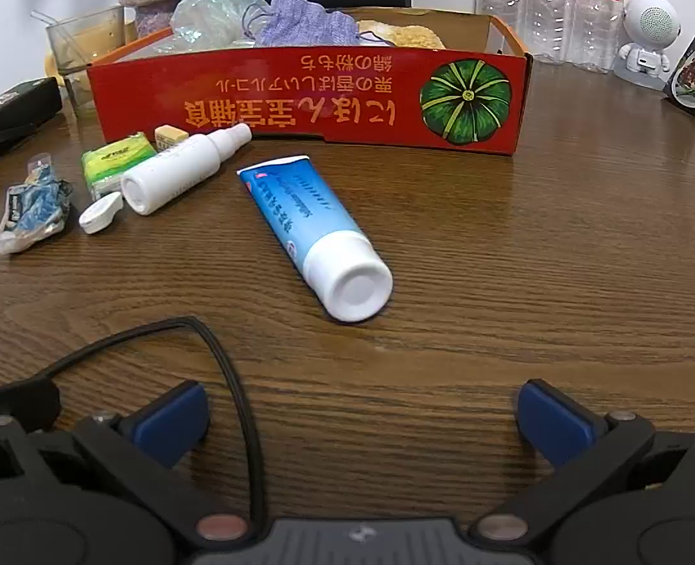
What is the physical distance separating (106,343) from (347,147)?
0.677 feet

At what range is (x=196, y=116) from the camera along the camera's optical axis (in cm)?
32.0

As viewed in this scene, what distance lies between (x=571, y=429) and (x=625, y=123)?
15.74 inches

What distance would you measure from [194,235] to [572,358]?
0.187 metres

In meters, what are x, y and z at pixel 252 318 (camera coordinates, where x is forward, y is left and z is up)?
(0.190, 0.038, -0.015)

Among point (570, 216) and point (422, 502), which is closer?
point (422, 502)

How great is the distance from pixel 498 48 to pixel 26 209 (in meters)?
0.398

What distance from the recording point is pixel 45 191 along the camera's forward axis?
24.4cm

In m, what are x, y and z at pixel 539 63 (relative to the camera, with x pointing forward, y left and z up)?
(0.548, -0.253, 0.289)

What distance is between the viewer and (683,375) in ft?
0.508

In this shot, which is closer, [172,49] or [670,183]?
[670,183]

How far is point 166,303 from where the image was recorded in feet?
0.649

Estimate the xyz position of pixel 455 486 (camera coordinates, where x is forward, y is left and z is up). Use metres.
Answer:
(0.131, -0.032, -0.061)

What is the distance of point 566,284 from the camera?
20.1 centimetres

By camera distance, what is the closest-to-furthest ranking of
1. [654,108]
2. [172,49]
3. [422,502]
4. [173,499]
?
1. [173,499]
2. [422,502]
3. [172,49]
4. [654,108]

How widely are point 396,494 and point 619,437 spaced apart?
0.074 m

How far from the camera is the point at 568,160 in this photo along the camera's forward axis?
11.93 inches

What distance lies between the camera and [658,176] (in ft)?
0.956

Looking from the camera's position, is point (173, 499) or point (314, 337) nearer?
point (173, 499)

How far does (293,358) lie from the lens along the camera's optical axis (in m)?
0.173

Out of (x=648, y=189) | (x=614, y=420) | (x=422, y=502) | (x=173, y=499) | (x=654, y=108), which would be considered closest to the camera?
(x=173, y=499)

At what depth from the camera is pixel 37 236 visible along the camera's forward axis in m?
0.228

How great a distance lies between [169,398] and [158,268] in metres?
0.119
